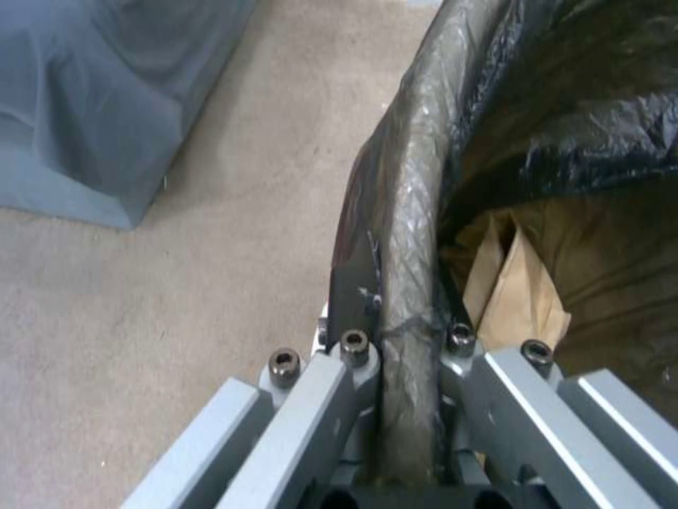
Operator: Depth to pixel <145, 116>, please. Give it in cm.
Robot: Approx. 48.7 cm
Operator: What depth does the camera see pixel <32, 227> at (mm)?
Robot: Approx. 629 mm
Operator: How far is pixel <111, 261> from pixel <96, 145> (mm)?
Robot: Approx. 196 mm
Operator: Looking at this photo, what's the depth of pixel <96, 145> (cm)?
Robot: Approx. 45.9 cm
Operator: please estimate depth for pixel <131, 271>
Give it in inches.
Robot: Approx. 23.3 in
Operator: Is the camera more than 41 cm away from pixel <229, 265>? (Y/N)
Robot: Y
